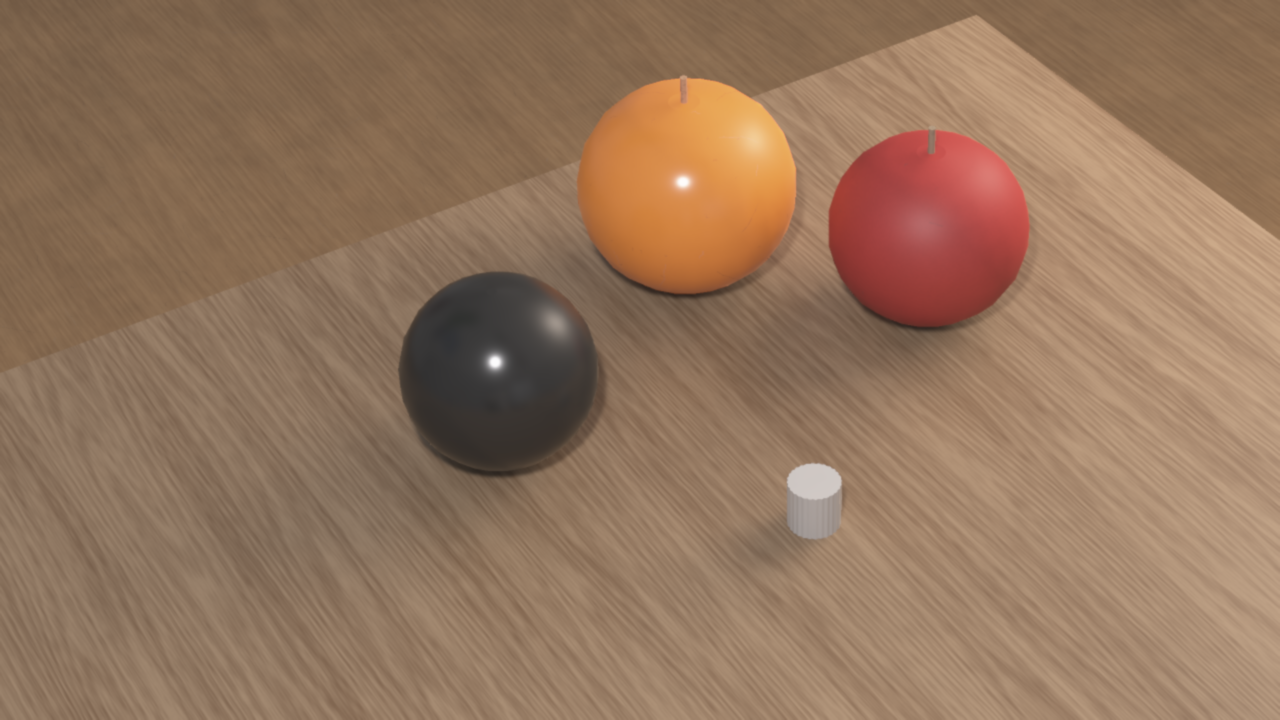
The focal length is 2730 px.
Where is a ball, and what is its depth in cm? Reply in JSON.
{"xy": [498, 371], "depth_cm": 87.7}
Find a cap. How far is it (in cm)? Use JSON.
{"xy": [814, 501], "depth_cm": 88.0}
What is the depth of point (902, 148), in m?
0.95
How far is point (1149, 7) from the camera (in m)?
2.39
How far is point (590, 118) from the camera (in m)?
2.29
